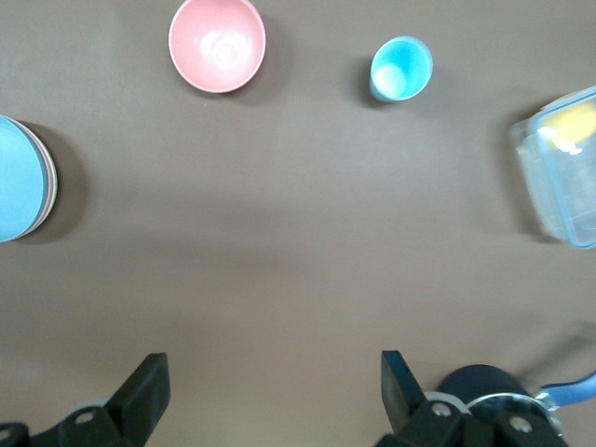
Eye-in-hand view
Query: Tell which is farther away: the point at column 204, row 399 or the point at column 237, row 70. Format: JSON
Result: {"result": "point at column 204, row 399"}
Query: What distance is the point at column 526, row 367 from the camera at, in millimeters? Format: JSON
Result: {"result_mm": 608}
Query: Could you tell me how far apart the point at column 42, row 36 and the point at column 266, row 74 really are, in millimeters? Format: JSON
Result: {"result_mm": 357}
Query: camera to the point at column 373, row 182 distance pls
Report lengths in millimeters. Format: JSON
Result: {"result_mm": 573}
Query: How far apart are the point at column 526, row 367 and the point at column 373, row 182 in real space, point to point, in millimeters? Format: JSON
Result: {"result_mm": 411}
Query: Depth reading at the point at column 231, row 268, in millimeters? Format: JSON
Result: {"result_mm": 602}
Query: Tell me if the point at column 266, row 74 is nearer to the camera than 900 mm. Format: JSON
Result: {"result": true}
